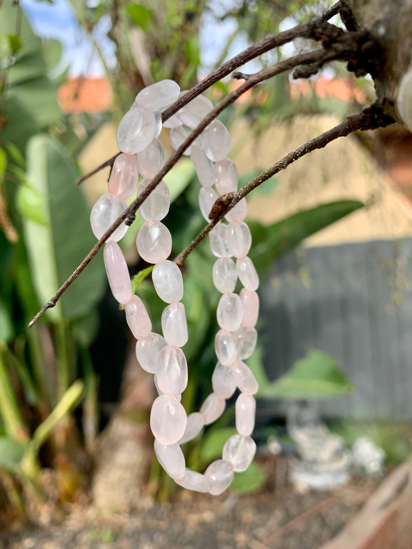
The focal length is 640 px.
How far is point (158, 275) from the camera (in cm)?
12.6
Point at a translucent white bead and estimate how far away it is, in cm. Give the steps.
Pixel: (117, 272)
Opposite edges: (109, 241), (124, 303)
Apparent span = √((124 - 109)² + (303 - 241)²) = 64 px
Real span ≈ 1.2 cm
Distance = focal length · real span / apparent span = 640 · 1.2 / 64 = 12.0 cm
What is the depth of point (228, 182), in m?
0.138
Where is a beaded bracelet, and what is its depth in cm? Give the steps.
Pixel: (172, 284)
Opposite edges: (156, 83), (215, 492)
Apparent span = √((215 - 156)² + (492 - 83)²) = 413 px
Real span ≈ 8.4 cm
Distance = focal length · real span / apparent span = 640 · 8.4 / 413 = 13.0 cm
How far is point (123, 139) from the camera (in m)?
0.117
